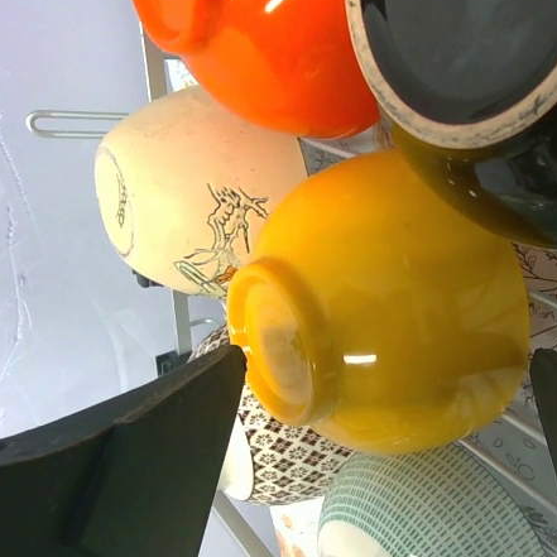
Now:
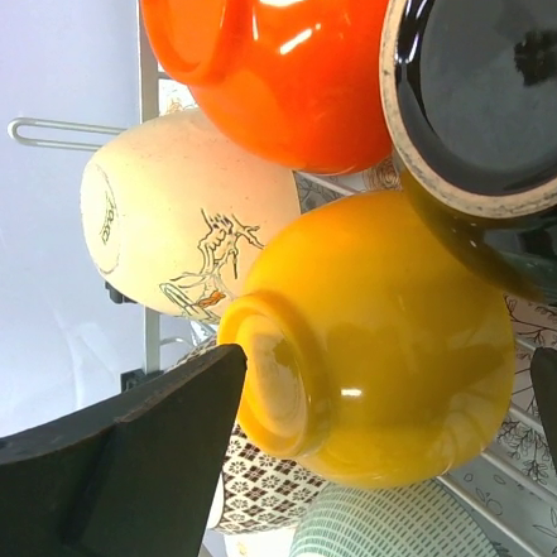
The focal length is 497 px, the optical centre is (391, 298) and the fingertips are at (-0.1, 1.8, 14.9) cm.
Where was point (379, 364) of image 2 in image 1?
[382, 329]
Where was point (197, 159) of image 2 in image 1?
[200, 134]
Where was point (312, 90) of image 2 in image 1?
[301, 47]
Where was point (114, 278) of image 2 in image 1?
[131, 259]
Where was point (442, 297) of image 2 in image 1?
[449, 253]
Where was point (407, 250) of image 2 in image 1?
[408, 207]
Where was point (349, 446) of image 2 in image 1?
[362, 412]
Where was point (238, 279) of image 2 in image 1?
[250, 253]
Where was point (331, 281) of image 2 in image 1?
[332, 244]
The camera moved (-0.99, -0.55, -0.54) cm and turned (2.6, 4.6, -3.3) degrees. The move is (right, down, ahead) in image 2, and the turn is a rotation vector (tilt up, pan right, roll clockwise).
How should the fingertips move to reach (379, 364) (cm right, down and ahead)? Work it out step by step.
Match in image 1: (382, 329)
Lens distortion: small
Without the rotation = (382, 329) rotated by (-2.6, -4.6, 3.3) degrees = (339, 350)
Parallax in x = 339 - 379 = -40 px
Pixels from centre = 339 - 391 = -52 px
Depth = (focal length * move right - pixels from centre * move ahead) / parallax = (497 * (-0.99) - (-52) * (-0.54)) / (-40) = (-492.03 - 28.08) / (-40) = -520.11 / (-40) = 13.0 cm
Right of the camera = (x - centre x) * depth / focal length = (379 - 391) * 13.0 / 497 = -0.3 cm
Down from the camera = (y - centre y) * depth / focal length = (364 - 298) * 13.0 / 497 = 1.7 cm
Offset = (right, down, depth) - fingertips = (-0.3, 1.7, 13.0) - (-0.1, 1.8, 14.9) = (-0.2, -0.1, -1.9) cm
Between the fingers? maybe
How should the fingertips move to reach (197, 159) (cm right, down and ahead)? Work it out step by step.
Match in image 1: (200, 134)
Lens distortion: small
Without the rotation = (200, 134) rotated by (-2.6, -4.6, 3.3) degrees = (165, 142)
Parallax in x = 165 - 197 = -32 px
Pixels from centre = 165 - 391 = -226 px
Depth = (focal length * move right - pixels from centre * move ahead) / parallax = (497 * (-0.99) - (-226) * (-0.54)) / (-32) = (-492.03 - 122.04) / (-32) = -614.07 / (-32) = 19.2 cm
Right of the camera = (x - centre x) * depth / focal length = (197 - 391) * 19.2 / 497 = -7.5 cm
Down from the camera = (y - centre y) * depth / focal length = (159 - 298) * 19.2 / 497 = -5.4 cm
Offset = (right, down, depth) - fingertips = (-7.5, -5.4, 19.2) - (-0.1, 1.8, 14.9) = (-7.4, -7.2, 4.3) cm
Between the fingers? no
